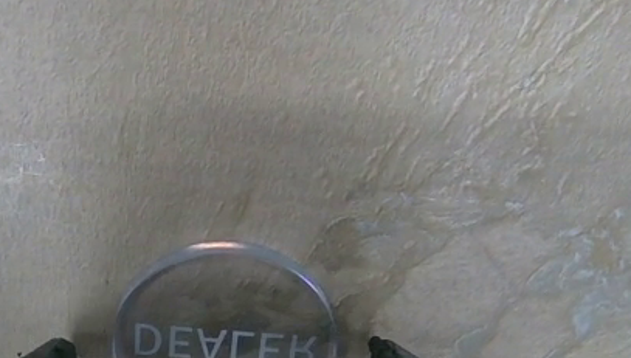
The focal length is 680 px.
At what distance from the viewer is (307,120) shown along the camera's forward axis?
13.5cm

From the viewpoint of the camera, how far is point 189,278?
14.4 cm

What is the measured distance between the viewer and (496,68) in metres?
0.135

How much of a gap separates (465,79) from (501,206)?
28mm

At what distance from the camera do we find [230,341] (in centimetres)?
15.0

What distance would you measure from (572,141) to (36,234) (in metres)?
0.111

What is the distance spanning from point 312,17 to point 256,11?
0.010 meters

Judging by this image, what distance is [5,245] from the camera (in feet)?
0.447

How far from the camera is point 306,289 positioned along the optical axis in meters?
0.147

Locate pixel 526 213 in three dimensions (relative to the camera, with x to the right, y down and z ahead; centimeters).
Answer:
(4.3, 0.7, 14.7)

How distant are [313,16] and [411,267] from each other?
0.187 feet

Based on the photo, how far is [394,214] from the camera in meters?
0.144

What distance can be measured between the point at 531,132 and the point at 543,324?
46 mm

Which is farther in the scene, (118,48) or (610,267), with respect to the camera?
(610,267)

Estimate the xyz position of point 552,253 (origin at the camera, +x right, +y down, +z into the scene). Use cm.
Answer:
(5.0, 1.6, 15.1)

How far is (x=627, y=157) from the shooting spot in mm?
145

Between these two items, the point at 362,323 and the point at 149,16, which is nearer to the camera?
the point at 149,16

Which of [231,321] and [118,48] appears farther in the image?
[231,321]

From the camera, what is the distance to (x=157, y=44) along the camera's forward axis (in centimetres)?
12.6

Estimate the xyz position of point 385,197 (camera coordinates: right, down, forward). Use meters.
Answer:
(0.014, 0.004, 0.142)
